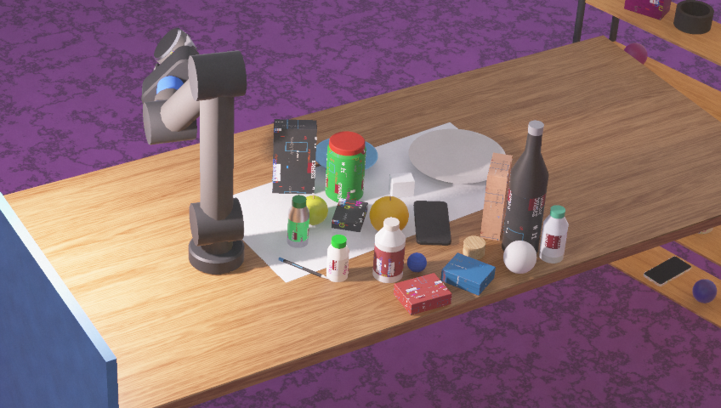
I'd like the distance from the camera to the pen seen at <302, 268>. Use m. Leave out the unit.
3.36

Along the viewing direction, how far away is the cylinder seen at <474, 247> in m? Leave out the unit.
3.40

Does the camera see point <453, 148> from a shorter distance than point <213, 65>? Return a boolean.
false

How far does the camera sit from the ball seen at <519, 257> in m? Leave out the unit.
3.35

